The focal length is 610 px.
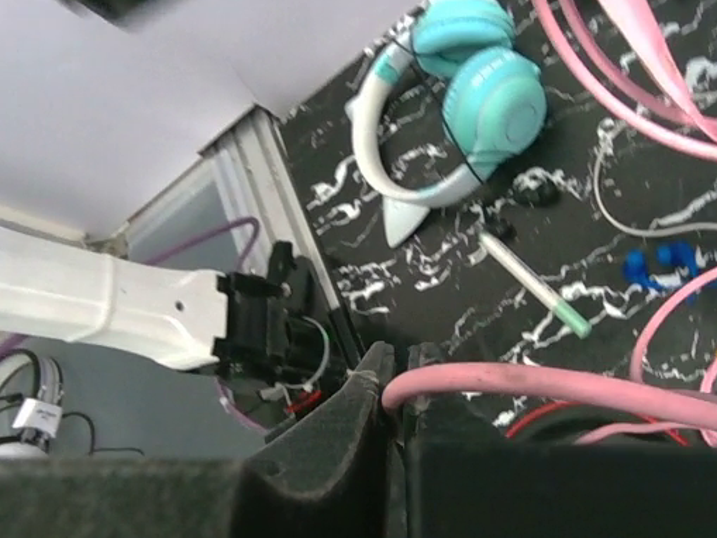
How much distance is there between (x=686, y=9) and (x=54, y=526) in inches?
22.25

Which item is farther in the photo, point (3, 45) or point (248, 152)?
point (248, 152)

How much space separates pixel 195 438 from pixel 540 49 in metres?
0.51

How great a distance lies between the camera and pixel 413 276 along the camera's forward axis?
545mm

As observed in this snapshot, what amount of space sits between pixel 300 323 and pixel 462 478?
513 millimetres

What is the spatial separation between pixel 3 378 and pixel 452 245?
0.60m

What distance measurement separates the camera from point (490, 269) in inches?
19.84

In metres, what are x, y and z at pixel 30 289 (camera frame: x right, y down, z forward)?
(-0.180, 0.012, 0.362)

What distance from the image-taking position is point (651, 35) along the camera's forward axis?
0.692 ft

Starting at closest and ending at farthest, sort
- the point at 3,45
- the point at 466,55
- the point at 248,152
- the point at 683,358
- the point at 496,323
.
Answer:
1. the point at 683,358
2. the point at 496,323
3. the point at 466,55
4. the point at 3,45
5. the point at 248,152

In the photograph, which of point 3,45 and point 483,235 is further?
point 3,45

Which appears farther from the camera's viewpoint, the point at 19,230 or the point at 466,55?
the point at 19,230

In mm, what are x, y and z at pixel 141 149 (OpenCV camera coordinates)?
(-241, -134, 727)

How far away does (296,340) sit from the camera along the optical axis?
51.8 cm

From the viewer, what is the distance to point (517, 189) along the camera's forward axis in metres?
0.51

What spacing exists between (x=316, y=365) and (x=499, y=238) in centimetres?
19.3

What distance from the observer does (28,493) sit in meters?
0.03

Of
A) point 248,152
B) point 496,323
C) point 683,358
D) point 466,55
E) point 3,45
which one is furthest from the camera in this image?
point 248,152

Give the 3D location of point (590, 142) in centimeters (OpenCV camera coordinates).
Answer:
(19.1, -10.4, 48.4)

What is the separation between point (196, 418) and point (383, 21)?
18.25 inches

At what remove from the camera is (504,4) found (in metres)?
0.57

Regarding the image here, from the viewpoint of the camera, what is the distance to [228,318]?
454mm

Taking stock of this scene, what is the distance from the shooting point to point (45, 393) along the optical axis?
0.75 metres
